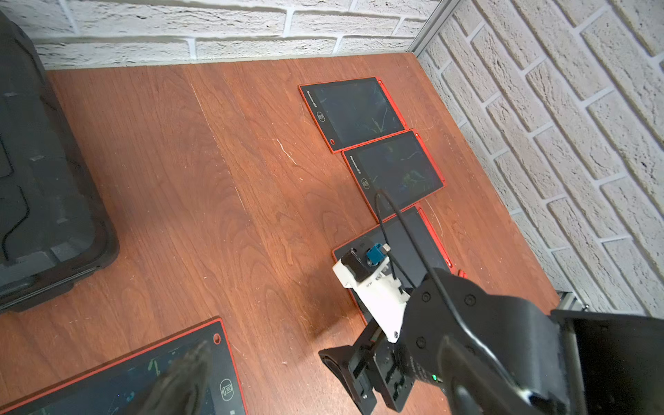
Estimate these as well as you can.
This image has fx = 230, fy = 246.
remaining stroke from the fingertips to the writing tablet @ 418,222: 33 cm
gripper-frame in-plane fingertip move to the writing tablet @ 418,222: 17 cm right, 13 cm down
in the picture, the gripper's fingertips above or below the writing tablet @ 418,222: below
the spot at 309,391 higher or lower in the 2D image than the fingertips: lower
